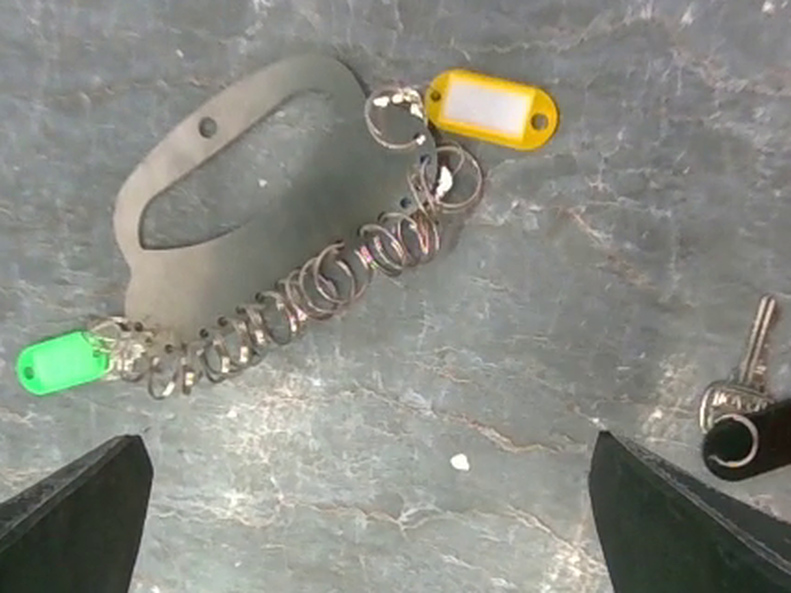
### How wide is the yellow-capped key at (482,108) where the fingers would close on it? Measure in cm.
2.2

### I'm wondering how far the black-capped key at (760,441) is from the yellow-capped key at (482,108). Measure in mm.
156

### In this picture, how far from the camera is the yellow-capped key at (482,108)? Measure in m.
0.291

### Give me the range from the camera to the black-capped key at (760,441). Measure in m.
0.282

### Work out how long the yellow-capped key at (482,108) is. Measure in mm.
49

